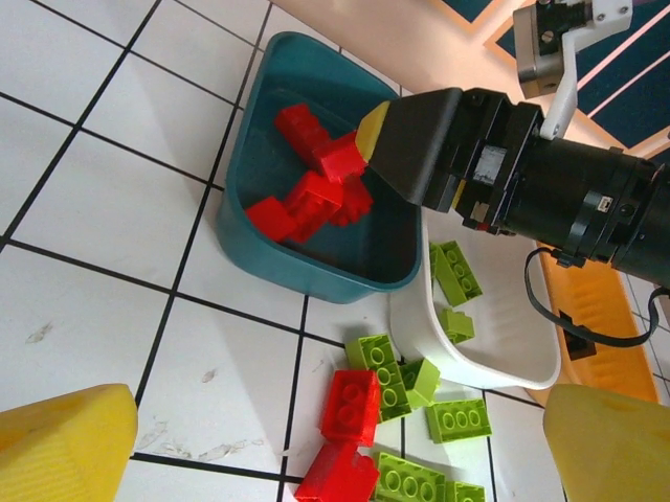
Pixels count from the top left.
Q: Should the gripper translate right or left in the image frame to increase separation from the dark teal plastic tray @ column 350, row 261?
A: left
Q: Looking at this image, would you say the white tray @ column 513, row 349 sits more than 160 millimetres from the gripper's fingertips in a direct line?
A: yep
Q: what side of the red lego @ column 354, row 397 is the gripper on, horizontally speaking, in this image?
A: left
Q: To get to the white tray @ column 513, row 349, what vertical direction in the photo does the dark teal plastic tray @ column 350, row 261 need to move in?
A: down
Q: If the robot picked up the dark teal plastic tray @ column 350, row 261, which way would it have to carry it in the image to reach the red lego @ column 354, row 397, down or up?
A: down
